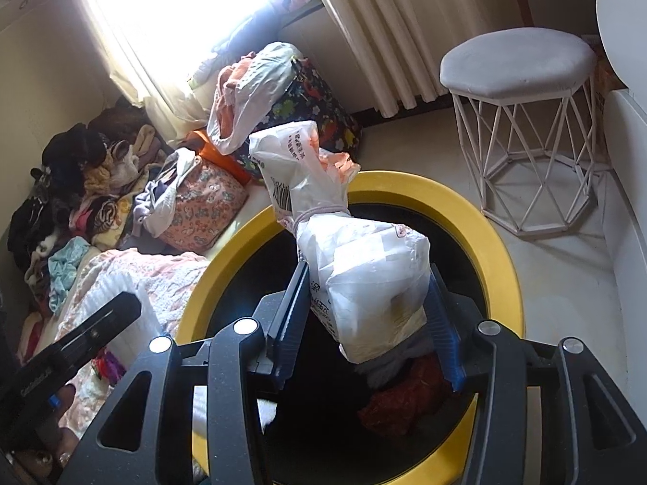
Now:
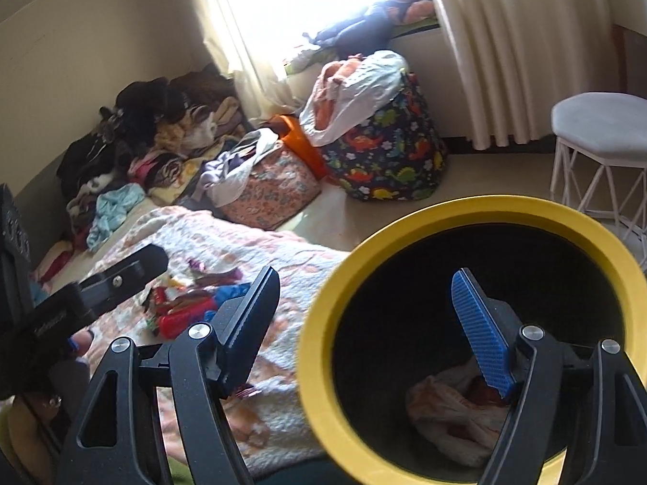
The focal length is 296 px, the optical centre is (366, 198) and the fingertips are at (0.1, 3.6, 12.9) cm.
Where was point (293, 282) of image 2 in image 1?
[180, 304]
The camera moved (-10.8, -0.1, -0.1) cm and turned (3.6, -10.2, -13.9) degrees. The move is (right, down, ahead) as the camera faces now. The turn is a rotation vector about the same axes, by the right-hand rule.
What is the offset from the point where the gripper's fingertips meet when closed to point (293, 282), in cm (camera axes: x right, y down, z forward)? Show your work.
Same point in image 1: (180, 304)
Lens distortion: too large to triangulate
Depth by eye ≈ 31.8 cm
Right of the camera ≈ -8.3 cm
Down from the camera ≈ 9.5 cm
From the fingertips = (right, down, depth) − fingertips = (-8.3, 9.5, 31.8) − (0.1, 3.6, 12.9) = (-8.4, 5.9, 18.9) cm
Would closing now pinch that exact spot? no
